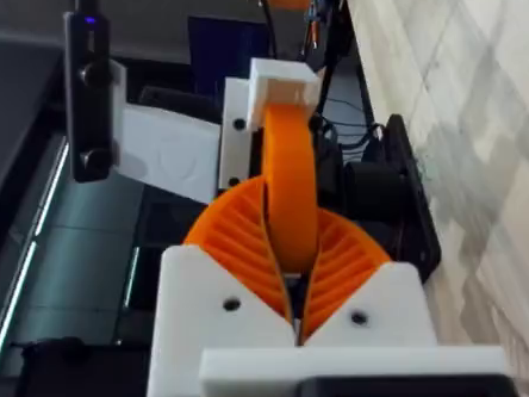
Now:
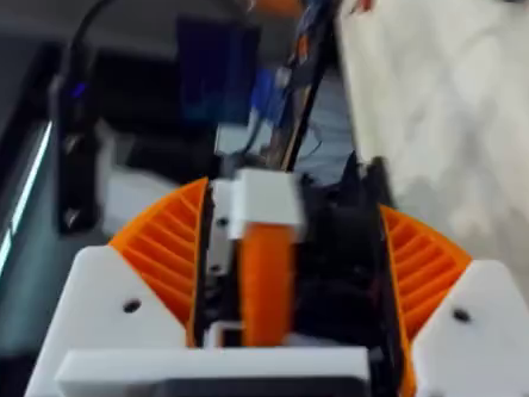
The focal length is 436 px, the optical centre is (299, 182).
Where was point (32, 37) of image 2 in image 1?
[50, 45]
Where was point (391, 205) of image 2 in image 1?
[411, 158]
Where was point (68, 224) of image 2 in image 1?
[84, 164]
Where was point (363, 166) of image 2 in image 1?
[380, 127]
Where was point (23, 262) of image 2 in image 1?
[47, 265]
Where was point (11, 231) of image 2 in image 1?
[36, 232]
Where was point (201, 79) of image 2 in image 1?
[215, 75]
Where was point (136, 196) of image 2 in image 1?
[148, 134]
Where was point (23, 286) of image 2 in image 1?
[48, 289]
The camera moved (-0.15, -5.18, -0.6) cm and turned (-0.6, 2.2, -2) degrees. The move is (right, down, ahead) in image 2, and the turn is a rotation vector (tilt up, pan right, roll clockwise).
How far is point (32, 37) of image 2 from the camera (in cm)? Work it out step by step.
In image 1: (50, 45)
Lens distortion: small
Without the rotation = (50, 45) rotated by (0.6, -2.2, 2) degrees = (32, 28)
Disparity in y = 28 - 37 = -9 px, too small to triangulate
Depth ~ 272.8 cm
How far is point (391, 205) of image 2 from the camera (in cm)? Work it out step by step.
In image 1: (411, 158)
Lens distortion: small
Without the rotation = (411, 158) rotated by (0.6, -2.2, 2) degrees = (394, 157)
Disparity in y = 157 - 205 = -48 px
Pixels from centre = 157 - 182 = -25 px
Depth = (focal length * move down - pixels from centre * move ahead) / disparity = (436 * (-5.18) - (-25) * (-0.6)) / (-48) = (-2258.48 - 15) / (-48) = -2273.48 / (-48) = 47.4 cm
